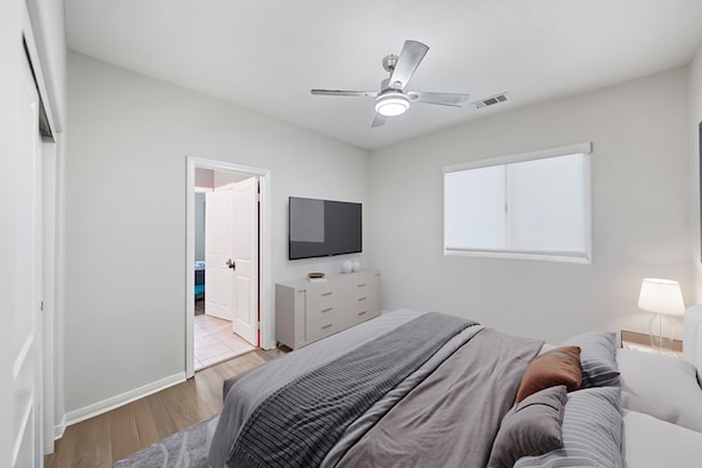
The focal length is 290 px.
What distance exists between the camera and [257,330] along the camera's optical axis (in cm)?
345

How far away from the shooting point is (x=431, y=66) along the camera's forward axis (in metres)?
2.30

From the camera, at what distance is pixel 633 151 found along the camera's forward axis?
8.26ft

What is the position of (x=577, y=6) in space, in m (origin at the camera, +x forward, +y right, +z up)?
(1.71, 1.34, 1.34)

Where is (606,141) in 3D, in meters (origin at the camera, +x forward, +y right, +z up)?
(2.64, 2.33, 0.85)

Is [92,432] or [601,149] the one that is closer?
[92,432]

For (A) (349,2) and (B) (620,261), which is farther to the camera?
(B) (620,261)

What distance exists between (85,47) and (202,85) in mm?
779

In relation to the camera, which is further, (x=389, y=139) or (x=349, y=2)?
(x=389, y=139)

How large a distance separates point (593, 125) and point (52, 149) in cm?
423

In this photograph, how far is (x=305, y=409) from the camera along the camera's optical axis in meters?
1.24

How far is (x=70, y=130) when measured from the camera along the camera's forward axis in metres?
2.14

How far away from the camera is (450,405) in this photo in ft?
4.28

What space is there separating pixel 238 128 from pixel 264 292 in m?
1.81

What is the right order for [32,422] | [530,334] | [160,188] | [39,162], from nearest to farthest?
1. [32,422]
2. [39,162]
3. [160,188]
4. [530,334]

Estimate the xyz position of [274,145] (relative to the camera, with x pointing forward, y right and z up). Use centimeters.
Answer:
(341, -89, 102)

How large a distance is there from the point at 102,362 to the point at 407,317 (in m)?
2.38

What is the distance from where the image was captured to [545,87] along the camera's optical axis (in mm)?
2639

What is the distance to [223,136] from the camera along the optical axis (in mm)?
2966

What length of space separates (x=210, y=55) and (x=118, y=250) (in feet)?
5.50

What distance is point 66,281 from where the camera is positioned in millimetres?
2126

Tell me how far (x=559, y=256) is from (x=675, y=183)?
101cm

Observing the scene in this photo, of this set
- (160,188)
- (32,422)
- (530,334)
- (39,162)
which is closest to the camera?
(32,422)
